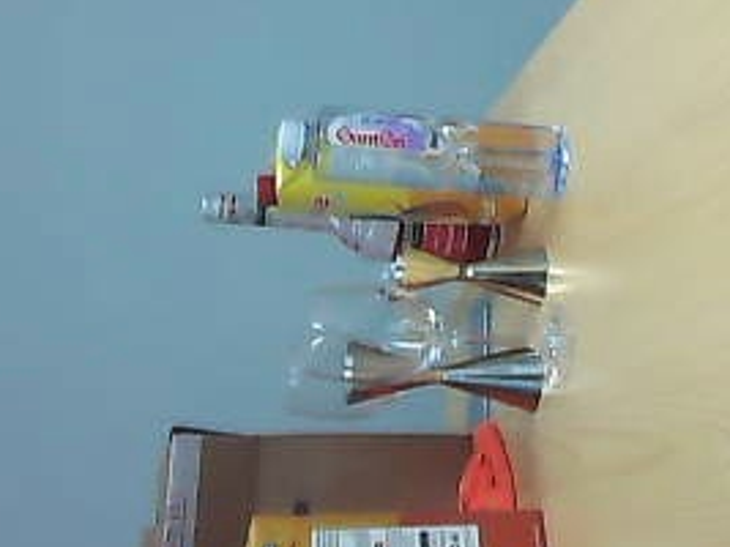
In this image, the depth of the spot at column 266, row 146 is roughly 209 centimetres.
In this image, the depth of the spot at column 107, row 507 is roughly 193 centimetres.
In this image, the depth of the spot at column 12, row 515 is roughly 190 centimetres.
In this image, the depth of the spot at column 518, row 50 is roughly 223 centimetres.
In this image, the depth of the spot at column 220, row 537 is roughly 120 centimetres.
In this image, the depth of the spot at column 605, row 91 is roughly 93 centimetres.
